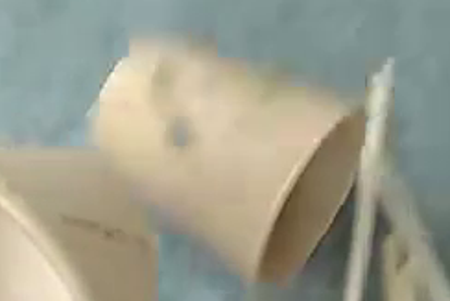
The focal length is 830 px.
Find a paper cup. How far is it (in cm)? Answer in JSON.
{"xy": [244, 152], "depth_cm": 26.5}
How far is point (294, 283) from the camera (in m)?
0.319
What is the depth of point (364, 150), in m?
0.329
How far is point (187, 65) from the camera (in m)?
0.289
